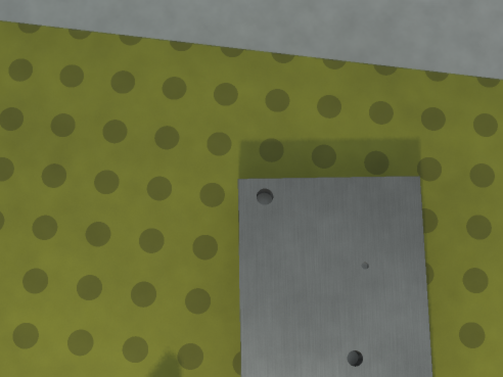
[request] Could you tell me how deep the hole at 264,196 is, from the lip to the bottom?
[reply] 13mm
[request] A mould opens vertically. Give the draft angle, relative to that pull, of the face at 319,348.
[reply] 90 deg
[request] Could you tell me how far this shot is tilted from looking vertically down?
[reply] 14 deg
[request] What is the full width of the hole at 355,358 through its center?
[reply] 11mm
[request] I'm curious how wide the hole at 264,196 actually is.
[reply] 12mm
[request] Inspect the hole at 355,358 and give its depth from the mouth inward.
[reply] 17mm
